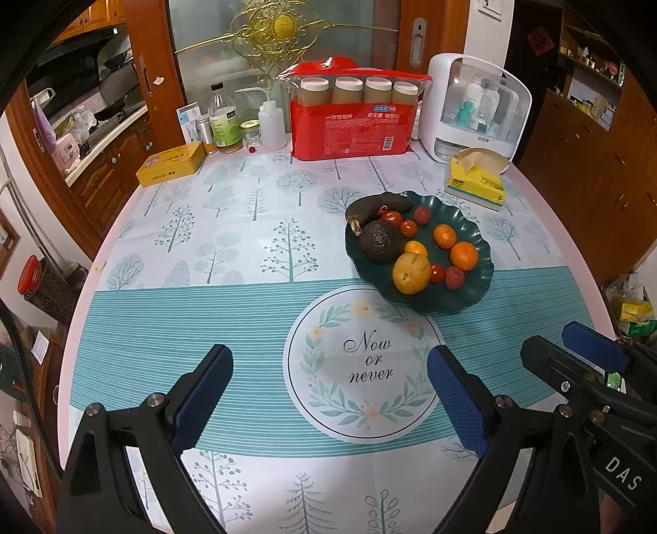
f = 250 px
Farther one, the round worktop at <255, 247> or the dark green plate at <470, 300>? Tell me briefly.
The more distant is the round worktop.

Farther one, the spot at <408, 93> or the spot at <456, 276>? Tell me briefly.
The more distant is the spot at <408, 93>.

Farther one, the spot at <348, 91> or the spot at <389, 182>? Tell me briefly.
The more distant is the spot at <389, 182>.

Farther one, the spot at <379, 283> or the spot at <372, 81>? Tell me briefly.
The more distant is the spot at <372, 81>.

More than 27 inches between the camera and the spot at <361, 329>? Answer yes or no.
no

